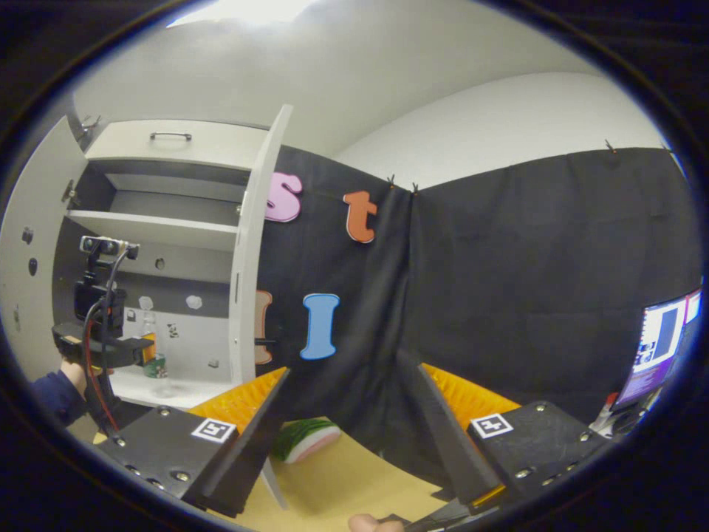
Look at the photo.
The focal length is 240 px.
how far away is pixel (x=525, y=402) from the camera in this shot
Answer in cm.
Around 57.7 cm.
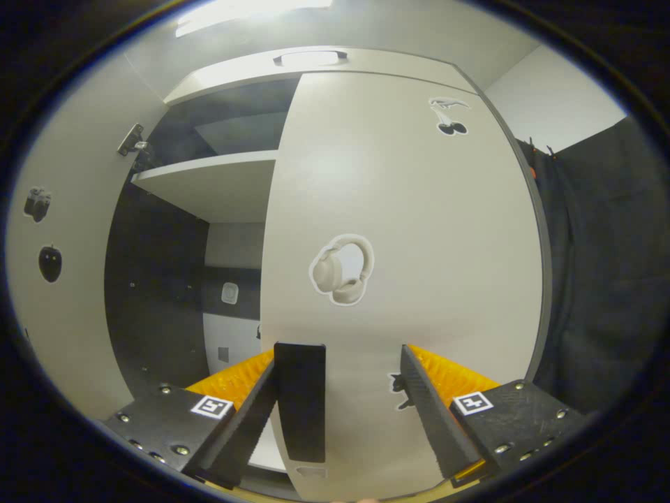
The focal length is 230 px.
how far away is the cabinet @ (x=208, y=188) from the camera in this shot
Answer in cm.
Around 27.0 cm.
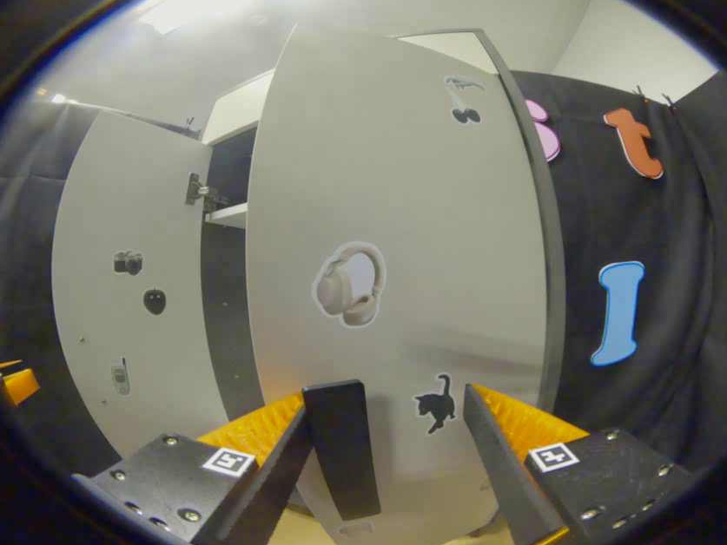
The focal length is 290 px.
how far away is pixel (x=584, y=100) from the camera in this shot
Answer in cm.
Around 44.8 cm.
